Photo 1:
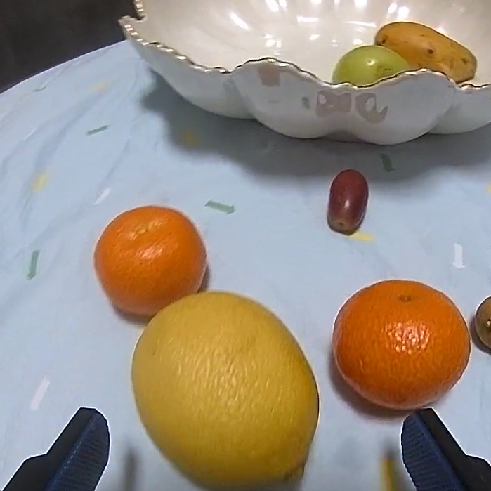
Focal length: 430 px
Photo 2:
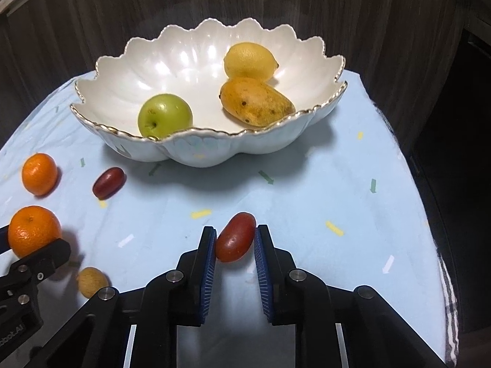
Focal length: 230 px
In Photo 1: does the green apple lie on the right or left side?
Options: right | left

right

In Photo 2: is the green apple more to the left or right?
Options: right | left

left

